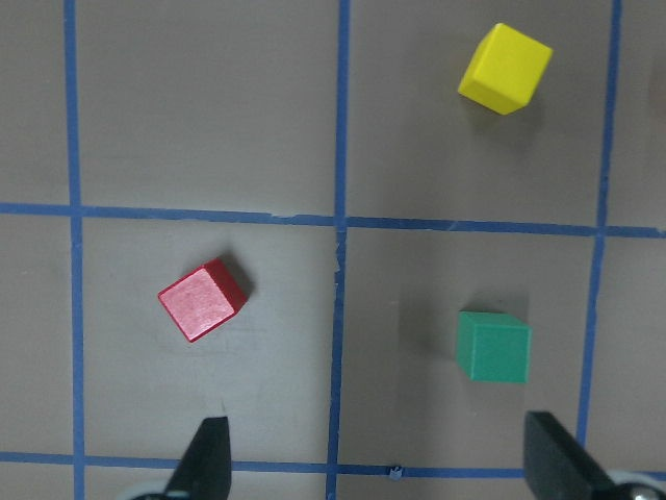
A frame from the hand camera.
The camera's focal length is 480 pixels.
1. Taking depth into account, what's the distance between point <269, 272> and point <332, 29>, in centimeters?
Best guess: 22.5 centimeters.
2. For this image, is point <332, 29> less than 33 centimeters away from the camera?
no
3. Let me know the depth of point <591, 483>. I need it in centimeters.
It's about 10.9 centimeters away.
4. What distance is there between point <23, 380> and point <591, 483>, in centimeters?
About 49.8 centimeters apart.
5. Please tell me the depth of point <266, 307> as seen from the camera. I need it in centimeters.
I'd estimate 45.3 centimeters.
